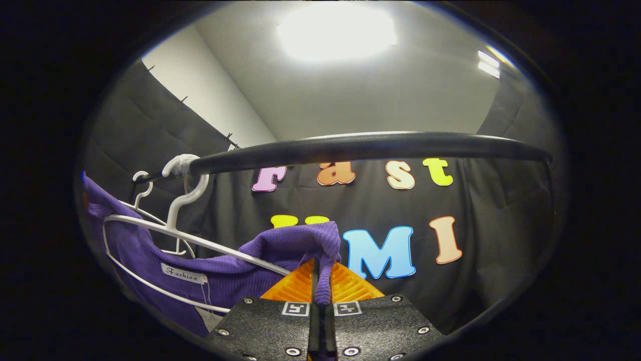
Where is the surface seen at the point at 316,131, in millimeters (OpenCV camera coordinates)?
(-104, -1148, 2927)

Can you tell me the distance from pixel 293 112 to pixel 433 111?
2.408m

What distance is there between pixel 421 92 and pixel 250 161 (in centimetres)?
265.1

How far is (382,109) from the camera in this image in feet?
7.084

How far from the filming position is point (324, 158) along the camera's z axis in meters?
0.091

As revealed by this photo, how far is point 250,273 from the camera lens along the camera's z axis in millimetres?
119

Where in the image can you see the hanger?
(200, 240)

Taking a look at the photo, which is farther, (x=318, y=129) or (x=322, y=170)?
(x=318, y=129)

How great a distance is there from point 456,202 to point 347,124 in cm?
238.9

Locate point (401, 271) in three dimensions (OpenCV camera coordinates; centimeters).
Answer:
(34.1, 41.9, 52.8)

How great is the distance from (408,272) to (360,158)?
710 mm

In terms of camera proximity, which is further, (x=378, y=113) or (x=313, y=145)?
(x=378, y=113)

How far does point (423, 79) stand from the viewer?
1.412 meters

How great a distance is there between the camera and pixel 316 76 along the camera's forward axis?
1.771 m

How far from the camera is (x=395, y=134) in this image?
0.079 m

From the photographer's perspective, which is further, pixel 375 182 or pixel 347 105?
pixel 347 105

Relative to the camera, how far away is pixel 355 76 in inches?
66.75

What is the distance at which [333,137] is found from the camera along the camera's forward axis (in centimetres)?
8.8
